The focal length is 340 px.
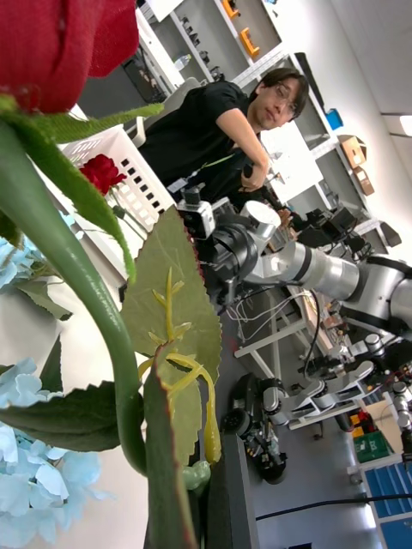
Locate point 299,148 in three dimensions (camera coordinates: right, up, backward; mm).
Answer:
(810, 1078, -2862)

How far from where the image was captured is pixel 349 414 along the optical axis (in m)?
3.868

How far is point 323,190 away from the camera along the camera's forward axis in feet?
14.938

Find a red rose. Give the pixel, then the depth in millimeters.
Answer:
[101, 171], 722 millimeters

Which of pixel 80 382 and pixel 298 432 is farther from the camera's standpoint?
pixel 298 432

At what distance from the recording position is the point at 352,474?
4135 mm

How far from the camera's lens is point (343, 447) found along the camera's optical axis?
448.3cm

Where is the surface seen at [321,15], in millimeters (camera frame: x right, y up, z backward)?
(1423, 3151, -4038)

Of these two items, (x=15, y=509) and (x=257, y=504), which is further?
(x=257, y=504)

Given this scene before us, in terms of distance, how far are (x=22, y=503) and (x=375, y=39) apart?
5.195 m

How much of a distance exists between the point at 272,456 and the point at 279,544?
497 millimetres

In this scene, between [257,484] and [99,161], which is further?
[257,484]

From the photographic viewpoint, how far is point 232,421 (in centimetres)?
224.7

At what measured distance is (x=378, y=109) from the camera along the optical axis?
4449 mm

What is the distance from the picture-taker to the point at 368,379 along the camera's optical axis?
2147mm

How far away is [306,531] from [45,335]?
2.922 meters

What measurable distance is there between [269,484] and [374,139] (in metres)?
4.443

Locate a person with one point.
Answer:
(223, 129)

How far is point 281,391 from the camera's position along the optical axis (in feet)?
8.225
